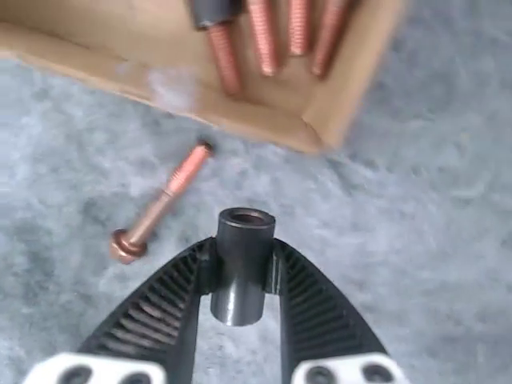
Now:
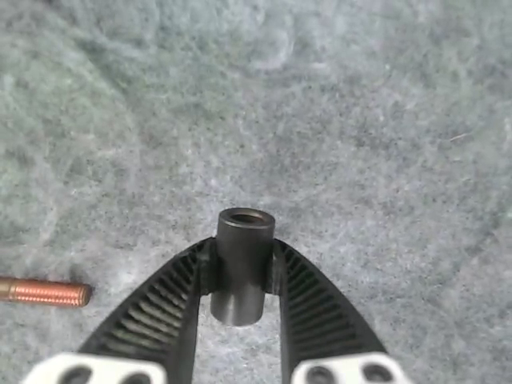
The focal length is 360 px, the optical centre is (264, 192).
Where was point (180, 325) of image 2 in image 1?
on the gripper
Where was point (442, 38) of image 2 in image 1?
out of view
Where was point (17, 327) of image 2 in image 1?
[218, 335]
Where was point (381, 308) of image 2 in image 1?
[486, 349]
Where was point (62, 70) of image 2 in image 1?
[305, 173]
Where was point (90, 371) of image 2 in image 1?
on the gripper
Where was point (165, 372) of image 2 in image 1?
on the gripper
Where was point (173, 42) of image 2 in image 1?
[395, 165]
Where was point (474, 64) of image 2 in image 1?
out of view
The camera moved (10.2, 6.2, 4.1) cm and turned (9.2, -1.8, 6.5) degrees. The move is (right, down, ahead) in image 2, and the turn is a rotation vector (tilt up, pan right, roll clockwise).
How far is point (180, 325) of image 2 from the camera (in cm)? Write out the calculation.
Match in image 1: it moves with the camera, so can't triangulate
Estimated depth ~ 8.8 cm
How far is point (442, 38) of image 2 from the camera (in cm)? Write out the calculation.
Match in image 1: out of view, so can't triangulate
Estimated depth ~ 12.9 cm
